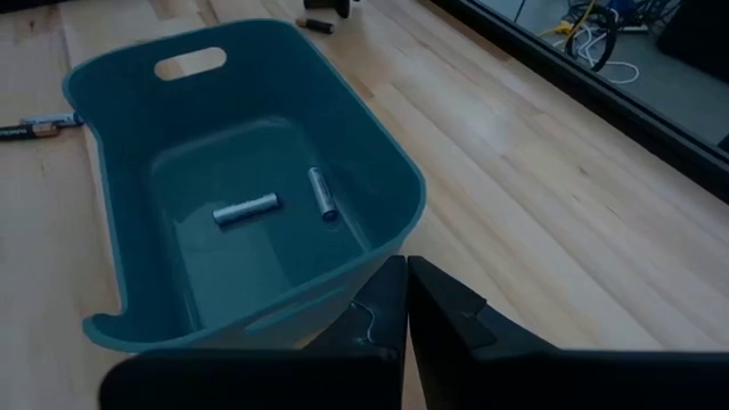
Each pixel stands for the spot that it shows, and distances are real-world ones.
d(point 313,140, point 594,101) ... 24 centimeters
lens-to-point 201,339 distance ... 13 centimeters
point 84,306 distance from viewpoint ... 21 centimeters
